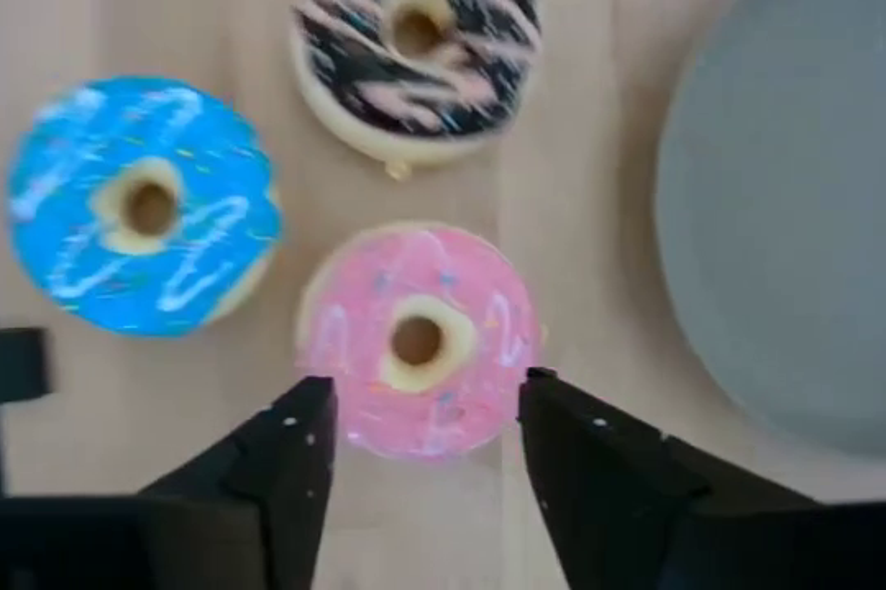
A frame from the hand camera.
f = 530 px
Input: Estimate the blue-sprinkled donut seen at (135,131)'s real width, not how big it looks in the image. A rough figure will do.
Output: about 81 mm
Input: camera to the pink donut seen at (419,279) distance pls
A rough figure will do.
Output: about 175 mm
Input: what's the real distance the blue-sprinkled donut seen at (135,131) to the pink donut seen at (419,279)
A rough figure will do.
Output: about 100 mm
